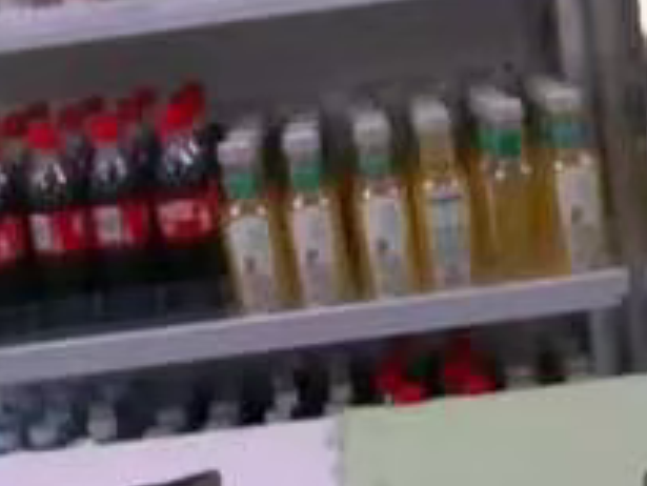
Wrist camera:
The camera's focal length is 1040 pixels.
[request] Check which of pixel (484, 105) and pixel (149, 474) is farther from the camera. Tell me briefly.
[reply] My answer is pixel (484, 105).
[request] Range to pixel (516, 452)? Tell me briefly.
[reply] About 53.2 centimeters.
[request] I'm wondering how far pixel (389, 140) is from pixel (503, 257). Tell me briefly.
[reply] 18.0 centimeters
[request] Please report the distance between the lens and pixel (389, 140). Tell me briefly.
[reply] Approximately 114.2 centimeters.
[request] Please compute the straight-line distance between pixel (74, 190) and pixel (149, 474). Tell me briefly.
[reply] Close to 62.2 centimeters.
